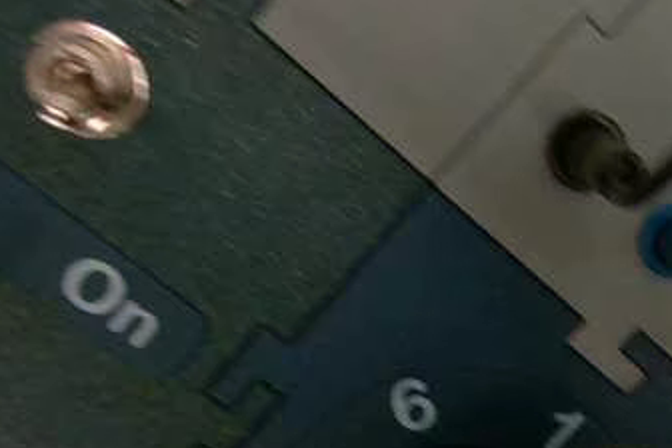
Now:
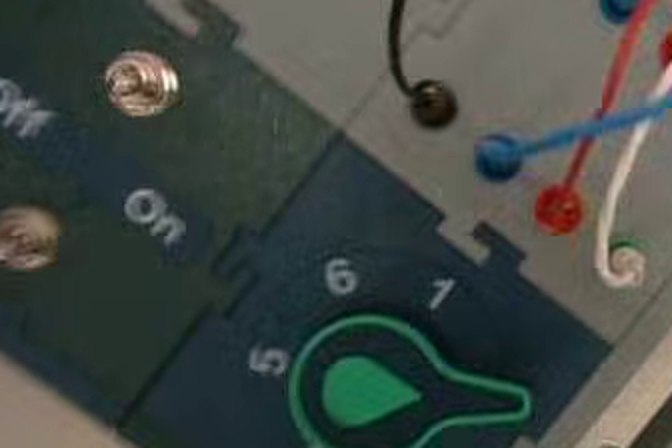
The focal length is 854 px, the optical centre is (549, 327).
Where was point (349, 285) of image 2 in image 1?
[425, 417]
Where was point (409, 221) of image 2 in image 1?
[526, 324]
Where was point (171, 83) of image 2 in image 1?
[140, 82]
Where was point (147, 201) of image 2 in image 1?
[98, 279]
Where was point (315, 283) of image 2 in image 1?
[373, 413]
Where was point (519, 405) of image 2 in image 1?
out of view
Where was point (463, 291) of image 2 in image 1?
[597, 428]
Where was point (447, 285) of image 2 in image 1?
[574, 420]
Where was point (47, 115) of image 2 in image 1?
out of view
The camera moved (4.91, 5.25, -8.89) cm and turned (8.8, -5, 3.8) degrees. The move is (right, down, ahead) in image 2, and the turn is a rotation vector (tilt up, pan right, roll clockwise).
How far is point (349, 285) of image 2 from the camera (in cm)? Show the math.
Match in image 1: (425, 417)
Lens distortion: small
Without the rotation = (425, 417) rotated by (-8.8, 5, -3.8) degrees = (509, 557)
Parallax in y = 557 − 285 = 272 px
Pixels from centre = 557 − 327 = 230 px
Depth = (focal length × move down − pixels from centre × move ahead) ÷ parallax = (854 × 5.25 − 230 × (-8.89)) ÷ 272 = (4483.5 − (-2044.7)) ÷ 272 = 6528.2 ÷ 272 = 24.0 cm
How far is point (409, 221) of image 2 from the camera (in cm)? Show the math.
Match in image 1: (526, 324)
Lens distortion: small
Without the rotation = (526, 324) rotated by (-8.8, 5, -3.8) degrees = (605, 455)
Parallax in y = 455 − 221 = 234 px
Pixels from centre = 455 − 327 = 128 px
Depth = (focal length × move down − pixels from centre × move ahead) ÷ parallax = (854 × 5.25 − 128 × (-8.89)) ÷ 234 = (4483.5 − (-1137.92)) ÷ 234 = 5621.42 ÷ 234 = 24.0 cm
